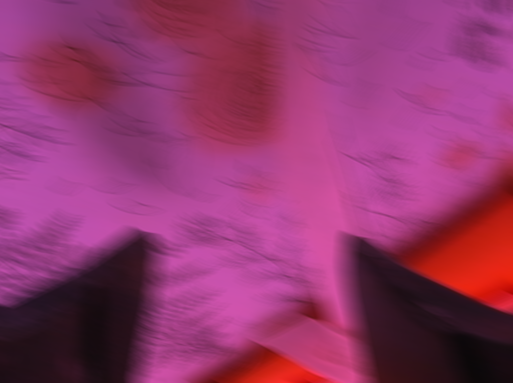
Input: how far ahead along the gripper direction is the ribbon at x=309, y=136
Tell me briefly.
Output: The approach depth from the fingertips to the ribbon at x=309, y=136 is about 1.7 in.
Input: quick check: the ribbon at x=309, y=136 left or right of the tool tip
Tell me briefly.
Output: To line up with the ribbon at x=309, y=136, the gripper must shift right.
